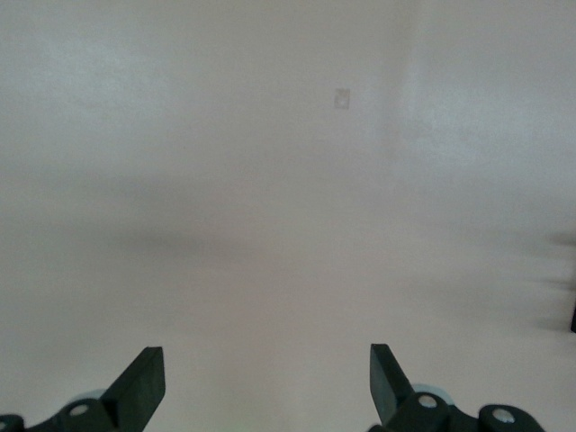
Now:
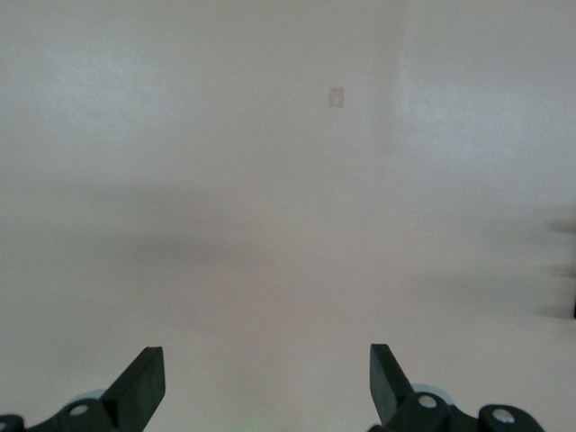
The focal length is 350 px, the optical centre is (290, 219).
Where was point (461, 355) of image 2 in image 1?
[457, 366]
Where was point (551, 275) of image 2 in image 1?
[550, 288]
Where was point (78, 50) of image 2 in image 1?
[72, 37]
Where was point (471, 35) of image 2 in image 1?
[482, 41]
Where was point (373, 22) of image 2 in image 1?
[382, 23]
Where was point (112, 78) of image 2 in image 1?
[107, 68]
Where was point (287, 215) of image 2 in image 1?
[286, 218]
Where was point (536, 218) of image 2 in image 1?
[539, 229]
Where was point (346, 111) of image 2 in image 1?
[351, 113]
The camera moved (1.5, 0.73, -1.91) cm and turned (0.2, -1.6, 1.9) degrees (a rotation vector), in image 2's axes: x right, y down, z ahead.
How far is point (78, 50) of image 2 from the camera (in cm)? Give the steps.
In image 1: (72, 37)
Lens distortion: small
With the camera's turn undone = (72, 37) rotated by (-0.2, 1.6, -1.9) degrees = (80, 49)
Parallax in x = 80 - 78 = 2 px, too small to triangulate
Estimated depth ≈ 54.2 cm
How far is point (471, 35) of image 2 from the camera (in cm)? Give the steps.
In image 1: (482, 41)
Lens distortion: small
With the camera's turn undone = (482, 41) rotated by (-0.2, 1.6, -1.9) degrees = (488, 33)
Parallax in x = 488 - 471 = 17 px
Pixels from centre = 488 - 290 = 198 px
Depth = (focal length * move right - pixels from centre * move ahead) / parallax = (350 * 1.5 - 198 * (-1.91)) / 17 = (525 - (-378.18)) / 17 = 903.18 / 17 = 53.1 cm
